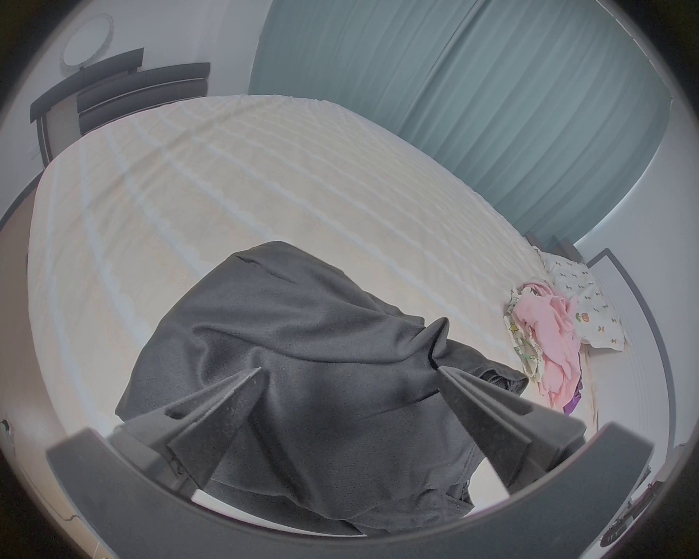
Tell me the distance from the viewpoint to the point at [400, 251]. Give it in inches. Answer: 10.6 in, roughly.
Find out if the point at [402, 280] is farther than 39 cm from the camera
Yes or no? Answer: No
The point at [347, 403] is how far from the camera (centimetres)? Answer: It's roughly 11.3 cm from the lens.
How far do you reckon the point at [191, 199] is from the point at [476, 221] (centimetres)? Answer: 72.6 cm or so.
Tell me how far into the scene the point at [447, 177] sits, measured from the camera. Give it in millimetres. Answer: I'd say 759 mm.
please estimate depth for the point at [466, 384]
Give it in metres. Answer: Maybe 0.068 m.
